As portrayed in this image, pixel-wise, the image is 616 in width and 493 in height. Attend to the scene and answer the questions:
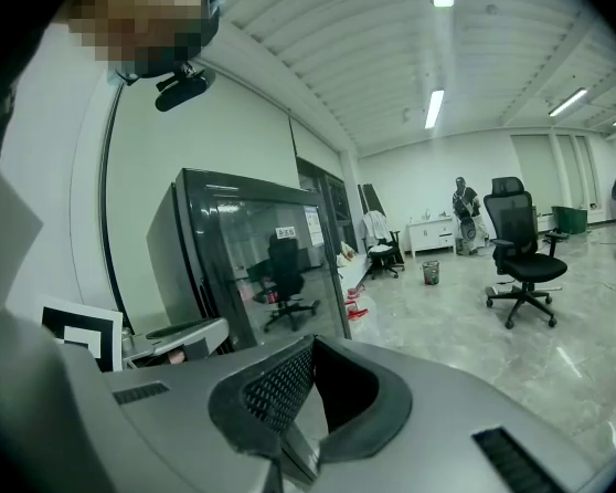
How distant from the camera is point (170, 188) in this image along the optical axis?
211 millimetres

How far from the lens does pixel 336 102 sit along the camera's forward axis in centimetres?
212.7

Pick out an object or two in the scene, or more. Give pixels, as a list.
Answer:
- office chair (521, 254)

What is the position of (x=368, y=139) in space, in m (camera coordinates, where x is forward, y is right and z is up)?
(3.425, 1.373, 2.521)

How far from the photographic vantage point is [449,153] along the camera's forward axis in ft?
9.174

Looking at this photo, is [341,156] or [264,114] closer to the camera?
[264,114]

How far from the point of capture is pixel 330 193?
2714 millimetres

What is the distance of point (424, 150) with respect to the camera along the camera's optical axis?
310.6 centimetres

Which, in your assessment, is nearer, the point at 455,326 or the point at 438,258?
the point at 455,326

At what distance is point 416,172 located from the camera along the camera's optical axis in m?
3.274

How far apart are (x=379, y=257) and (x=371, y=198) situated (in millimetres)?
1289

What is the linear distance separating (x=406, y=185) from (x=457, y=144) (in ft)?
5.323

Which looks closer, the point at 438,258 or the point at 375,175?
the point at 438,258

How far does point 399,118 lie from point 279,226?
12.560ft

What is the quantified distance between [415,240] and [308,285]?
3591mm

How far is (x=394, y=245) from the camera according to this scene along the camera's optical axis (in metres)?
2.712

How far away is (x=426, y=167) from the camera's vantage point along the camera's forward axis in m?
3.135

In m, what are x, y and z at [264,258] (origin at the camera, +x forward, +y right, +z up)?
(0.291, -0.078, -0.020)
